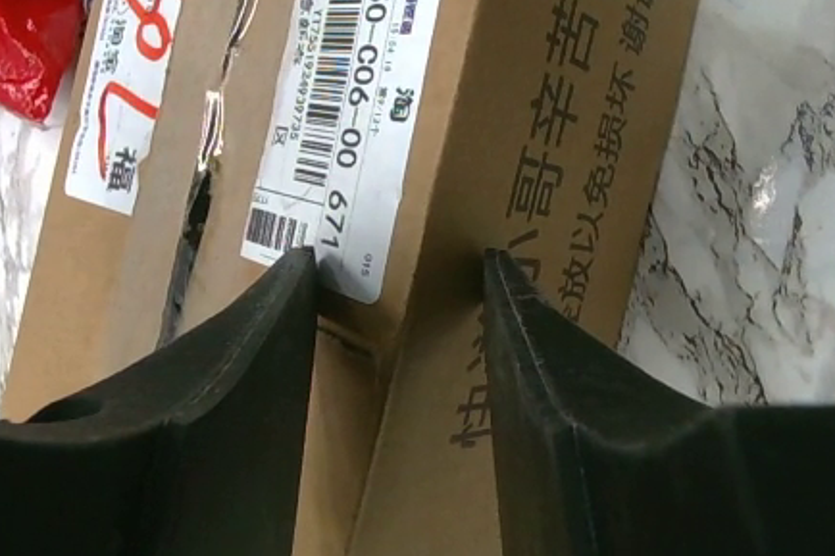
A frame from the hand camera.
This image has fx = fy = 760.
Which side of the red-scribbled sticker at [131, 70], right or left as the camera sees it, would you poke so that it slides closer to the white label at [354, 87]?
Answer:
left
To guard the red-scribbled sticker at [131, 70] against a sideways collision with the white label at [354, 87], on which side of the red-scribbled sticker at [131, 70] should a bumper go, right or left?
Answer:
right
